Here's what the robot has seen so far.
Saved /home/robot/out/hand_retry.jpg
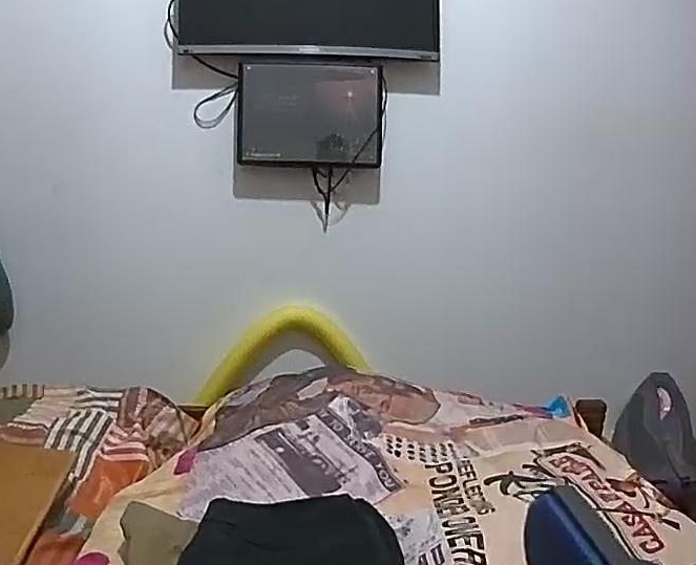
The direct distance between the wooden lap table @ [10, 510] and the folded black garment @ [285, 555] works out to forty-four centimetres.
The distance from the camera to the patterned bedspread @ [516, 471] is eighty-nine centimetres.
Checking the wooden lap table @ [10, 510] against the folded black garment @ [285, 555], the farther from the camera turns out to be the wooden lap table.
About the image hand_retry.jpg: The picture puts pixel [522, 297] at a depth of one hundred ninety-six centimetres.
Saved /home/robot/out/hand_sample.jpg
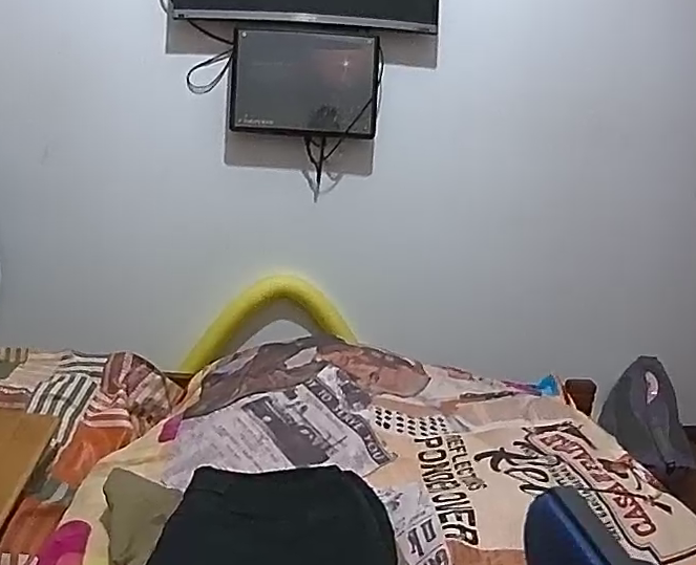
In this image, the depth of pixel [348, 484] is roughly seventy-one centimetres.
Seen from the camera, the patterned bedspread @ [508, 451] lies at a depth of eighty-seven centimetres.
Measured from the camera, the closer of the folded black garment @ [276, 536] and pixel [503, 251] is the folded black garment @ [276, 536].
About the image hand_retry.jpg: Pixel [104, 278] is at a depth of one hundred eighty centimetres.
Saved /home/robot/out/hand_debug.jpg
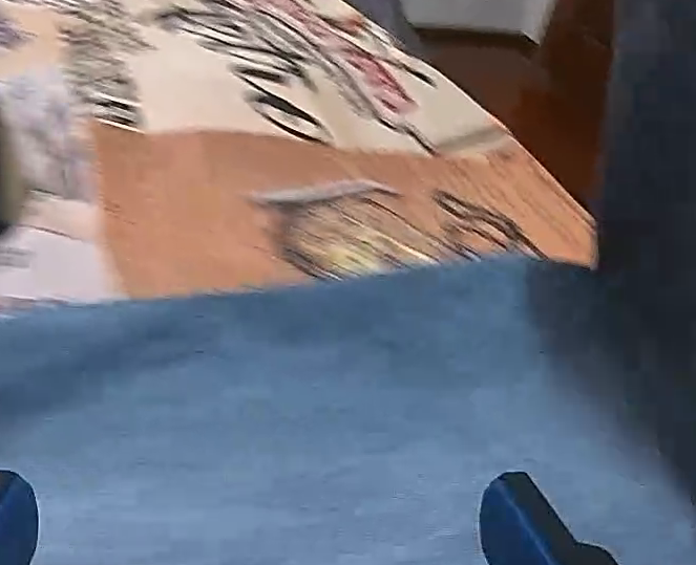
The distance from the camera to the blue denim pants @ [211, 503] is eighteen centimetres.
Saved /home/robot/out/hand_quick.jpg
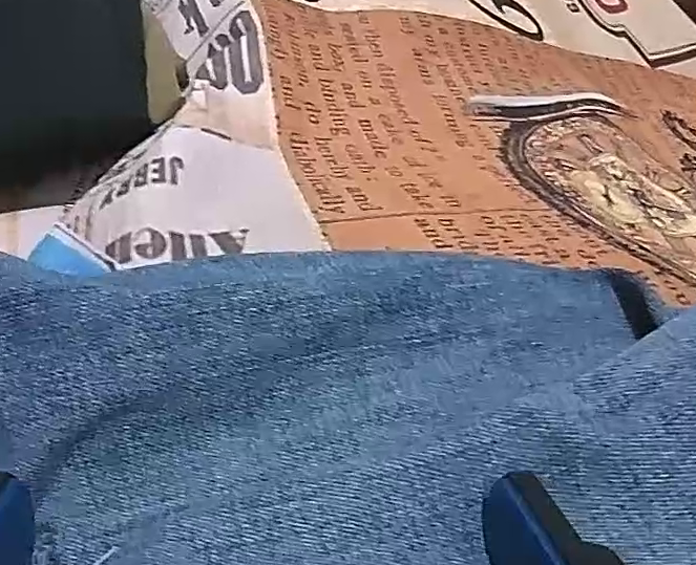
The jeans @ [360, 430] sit twelve centimetres from the camera.
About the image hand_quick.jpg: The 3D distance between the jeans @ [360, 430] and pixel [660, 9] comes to forty-eight centimetres.
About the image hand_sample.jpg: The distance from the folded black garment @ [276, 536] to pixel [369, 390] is forty-four centimetres.
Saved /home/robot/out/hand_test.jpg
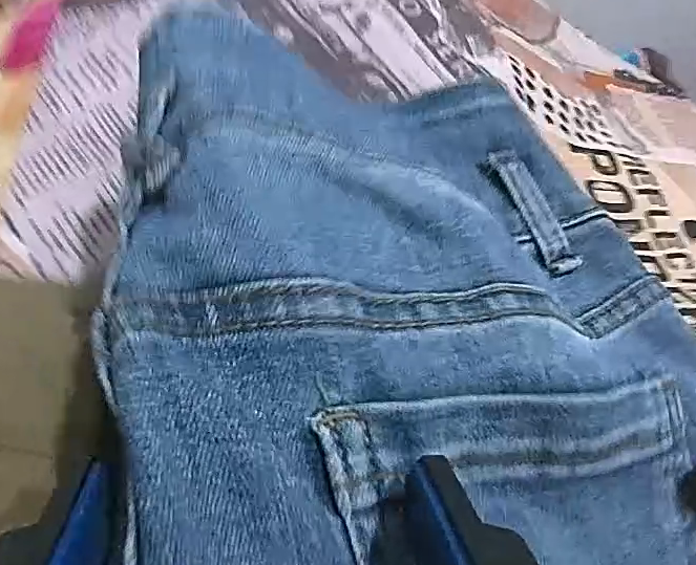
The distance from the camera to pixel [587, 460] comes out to fourteen centimetres.
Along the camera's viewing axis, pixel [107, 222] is twenty-five centimetres out.
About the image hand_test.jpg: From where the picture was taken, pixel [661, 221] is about forty-two centimetres away.
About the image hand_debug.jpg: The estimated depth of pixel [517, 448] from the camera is twenty-two centimetres.
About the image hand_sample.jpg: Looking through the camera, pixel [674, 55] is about one hundred eighty-six centimetres away.
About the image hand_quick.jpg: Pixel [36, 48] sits twenty-five centimetres from the camera.
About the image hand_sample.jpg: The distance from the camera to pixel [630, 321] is two hundred four centimetres.
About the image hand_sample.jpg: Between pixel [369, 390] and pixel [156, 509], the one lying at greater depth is pixel [369, 390].
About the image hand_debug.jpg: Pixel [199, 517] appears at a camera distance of eighteen centimetres.
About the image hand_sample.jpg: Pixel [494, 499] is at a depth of seventy-two centimetres.
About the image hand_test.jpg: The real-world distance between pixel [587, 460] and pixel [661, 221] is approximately thirty-three centimetres.
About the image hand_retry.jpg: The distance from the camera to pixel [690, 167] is one hundred ninety-four centimetres.
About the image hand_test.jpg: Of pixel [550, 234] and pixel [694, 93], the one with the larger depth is pixel [694, 93].
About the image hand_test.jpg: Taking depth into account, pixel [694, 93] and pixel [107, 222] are two hundred three centimetres apart.
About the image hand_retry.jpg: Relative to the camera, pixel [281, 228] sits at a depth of one hundred eighty-four centimetres.
